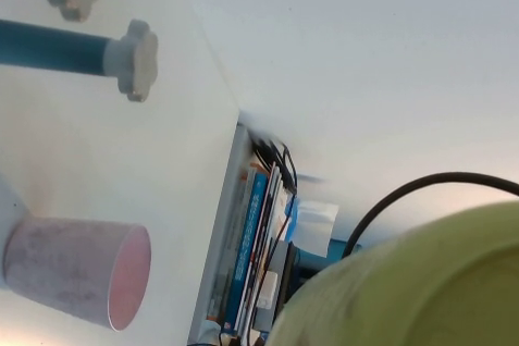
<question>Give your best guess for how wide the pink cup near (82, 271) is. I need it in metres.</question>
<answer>roughly 0.066 m</answer>
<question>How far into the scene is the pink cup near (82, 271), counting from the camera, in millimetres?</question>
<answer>Approximately 437 mm.</answer>
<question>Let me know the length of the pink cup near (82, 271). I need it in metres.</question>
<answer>It comes to about 0.108 m.</answer>
